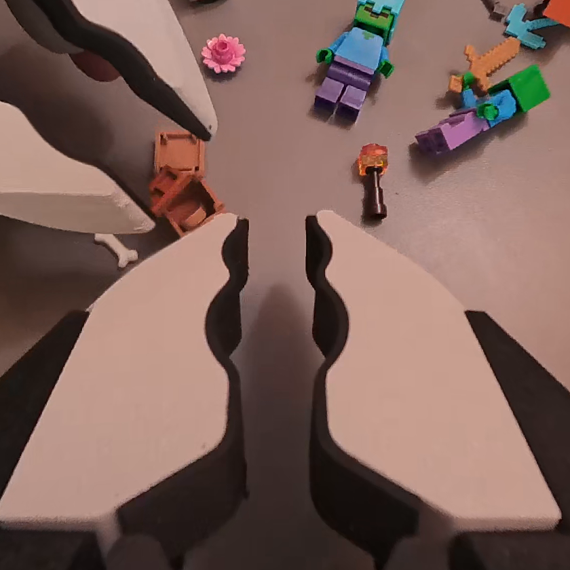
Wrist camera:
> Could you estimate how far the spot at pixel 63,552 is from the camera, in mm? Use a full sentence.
In camera coordinates, the spot at pixel 63,552 has a depth of 61 millimetres.
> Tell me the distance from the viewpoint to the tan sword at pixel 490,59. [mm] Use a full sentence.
The range from the camera to the tan sword at pixel 490,59 is 185 millimetres.
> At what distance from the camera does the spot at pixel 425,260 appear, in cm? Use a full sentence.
From where the picture was taken, the spot at pixel 425,260 is about 17.2 centimetres away.
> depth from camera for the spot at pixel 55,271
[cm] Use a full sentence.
The spot at pixel 55,271 appears at a camera distance of 16.9 centimetres.
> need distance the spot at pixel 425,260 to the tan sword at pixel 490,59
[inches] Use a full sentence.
The 3D distance between the spot at pixel 425,260 and the tan sword at pixel 490,59 comes to 3.0 inches.
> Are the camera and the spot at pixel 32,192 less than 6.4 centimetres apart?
No
